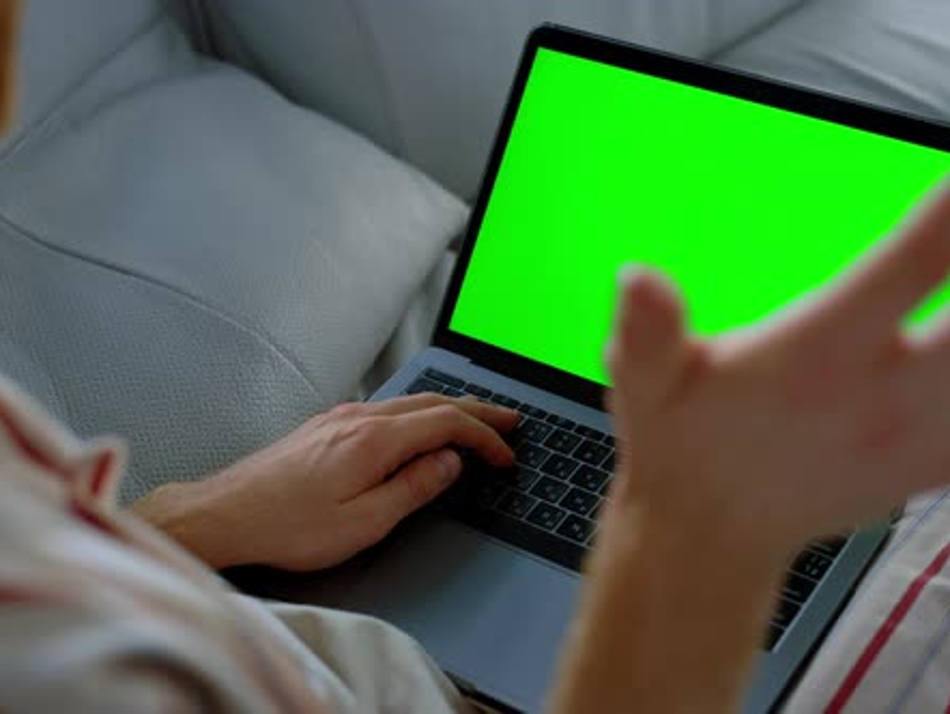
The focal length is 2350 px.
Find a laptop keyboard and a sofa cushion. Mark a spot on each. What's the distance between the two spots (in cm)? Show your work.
Laptop keyboard: at (570, 495), depth ≈ 128.6 cm
Sofa cushion: at (179, 259), depth ≈ 141.8 cm
Offset in the image plane ≈ 26.5 cm
Depth offset = 141.8 − 128.6 = 13.2 cm
Distance = √(offset in the image plane² + depth offset²) = √(26.5² + 13.2²) = 29.6 cm
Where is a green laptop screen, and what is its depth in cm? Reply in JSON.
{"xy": [673, 209], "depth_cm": 131.2}
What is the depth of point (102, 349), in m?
1.373
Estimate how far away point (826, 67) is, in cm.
171.8
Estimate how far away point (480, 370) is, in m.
1.380
